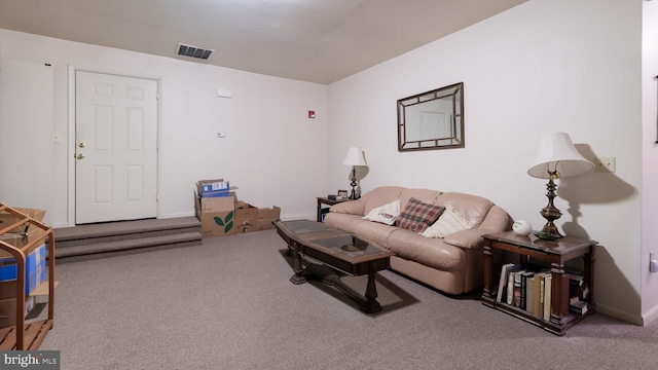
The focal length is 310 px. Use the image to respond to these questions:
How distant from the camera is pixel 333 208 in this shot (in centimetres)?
429

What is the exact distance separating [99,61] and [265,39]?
2.29 meters

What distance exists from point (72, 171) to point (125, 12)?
2187 mm

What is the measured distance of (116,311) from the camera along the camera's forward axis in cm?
227

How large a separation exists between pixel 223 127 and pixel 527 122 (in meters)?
4.11

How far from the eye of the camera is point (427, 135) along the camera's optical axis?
3.80 metres

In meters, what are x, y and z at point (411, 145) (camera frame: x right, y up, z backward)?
(1.08, 0.52, -4.04)

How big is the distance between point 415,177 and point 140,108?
395cm

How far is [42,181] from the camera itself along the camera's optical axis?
3670 millimetres

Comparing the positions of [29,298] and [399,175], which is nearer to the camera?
[29,298]

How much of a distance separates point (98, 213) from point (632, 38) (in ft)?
18.9

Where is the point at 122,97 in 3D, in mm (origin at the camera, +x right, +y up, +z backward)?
(-2843, 1212, -4246)

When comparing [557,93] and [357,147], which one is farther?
[357,147]

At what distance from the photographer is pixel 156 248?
3842mm

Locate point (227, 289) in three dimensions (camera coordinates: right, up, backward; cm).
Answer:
(-88, -91, -269)

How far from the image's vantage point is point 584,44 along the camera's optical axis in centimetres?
241

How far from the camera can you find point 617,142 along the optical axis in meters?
2.24

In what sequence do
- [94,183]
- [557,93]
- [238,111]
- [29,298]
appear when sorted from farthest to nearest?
[238,111] → [94,183] → [557,93] → [29,298]

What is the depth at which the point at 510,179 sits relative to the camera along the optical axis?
9.64ft

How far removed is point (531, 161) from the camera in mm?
2789

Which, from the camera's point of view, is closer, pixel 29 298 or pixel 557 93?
pixel 29 298

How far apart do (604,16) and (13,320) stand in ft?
14.8

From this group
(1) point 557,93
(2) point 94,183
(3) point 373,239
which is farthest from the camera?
(2) point 94,183
